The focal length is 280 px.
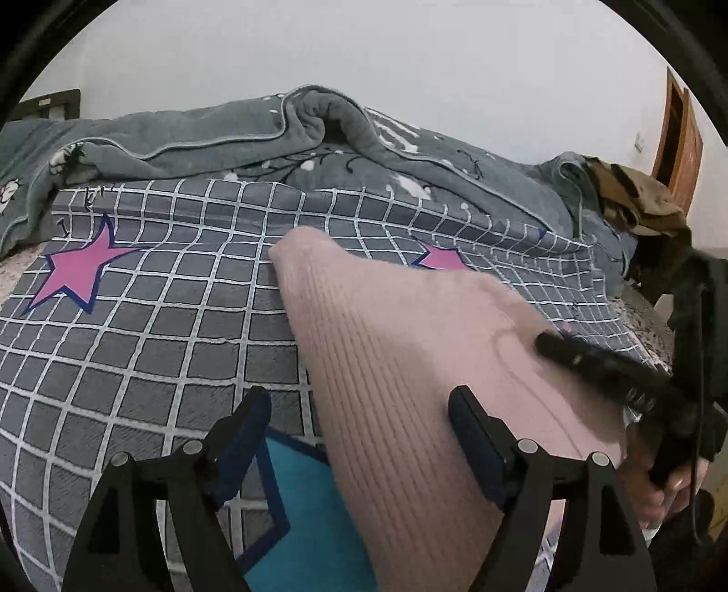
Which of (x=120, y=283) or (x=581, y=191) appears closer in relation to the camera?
(x=120, y=283)

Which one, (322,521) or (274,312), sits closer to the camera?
(322,521)

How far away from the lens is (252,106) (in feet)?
1.150

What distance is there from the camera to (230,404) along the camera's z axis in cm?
15.2

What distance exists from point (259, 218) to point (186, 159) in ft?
0.488

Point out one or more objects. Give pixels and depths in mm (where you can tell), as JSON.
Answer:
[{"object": "pink knit", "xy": [410, 364], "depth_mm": 141}, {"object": "grid sheet", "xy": [137, 364], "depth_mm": 148}, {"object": "pink star", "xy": [78, 273]}]

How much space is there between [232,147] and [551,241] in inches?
22.62

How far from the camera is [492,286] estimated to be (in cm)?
25.0

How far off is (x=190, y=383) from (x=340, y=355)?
4.02 inches

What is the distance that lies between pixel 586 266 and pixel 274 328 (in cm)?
64.6

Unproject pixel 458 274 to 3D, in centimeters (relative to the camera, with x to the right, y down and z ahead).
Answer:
(9.8, -4.2, 26.5)

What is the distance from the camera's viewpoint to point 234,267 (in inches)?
10.29

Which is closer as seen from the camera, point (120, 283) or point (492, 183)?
point (120, 283)

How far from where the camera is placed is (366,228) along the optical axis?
387 mm

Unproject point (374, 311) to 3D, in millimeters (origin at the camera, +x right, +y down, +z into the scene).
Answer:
(9, -3, 178)

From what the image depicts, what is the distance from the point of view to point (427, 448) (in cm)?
10.2

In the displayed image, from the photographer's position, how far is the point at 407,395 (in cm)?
12.5

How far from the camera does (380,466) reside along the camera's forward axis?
10.2cm
